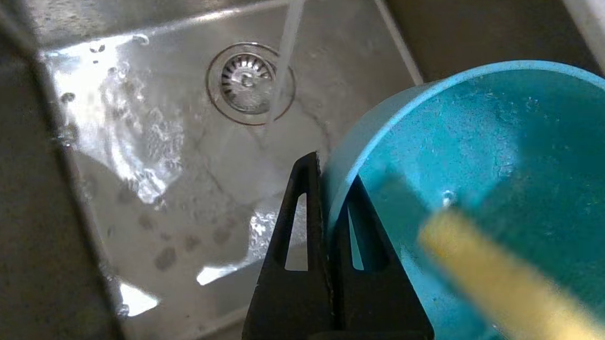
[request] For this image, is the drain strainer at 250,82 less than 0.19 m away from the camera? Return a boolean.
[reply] false
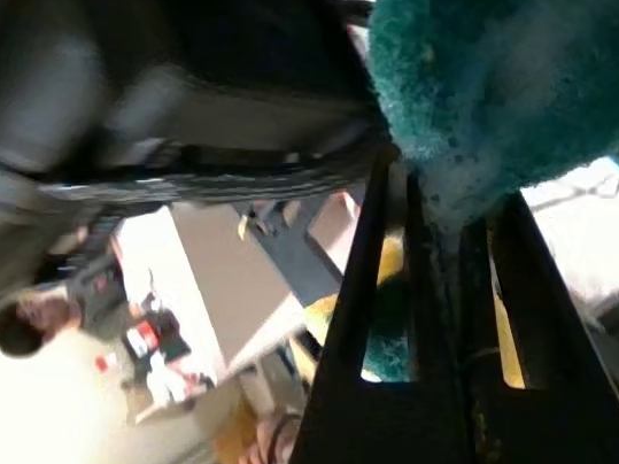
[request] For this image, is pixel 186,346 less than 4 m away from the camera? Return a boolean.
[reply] true
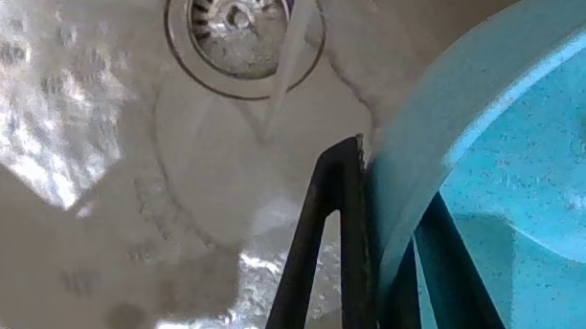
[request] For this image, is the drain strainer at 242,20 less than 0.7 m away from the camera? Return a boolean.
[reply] true
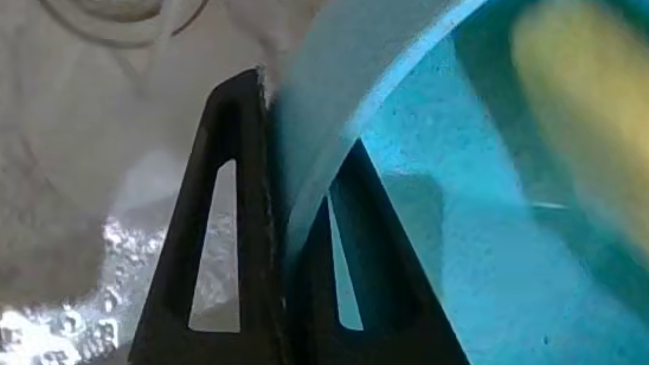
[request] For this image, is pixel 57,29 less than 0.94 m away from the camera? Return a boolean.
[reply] true
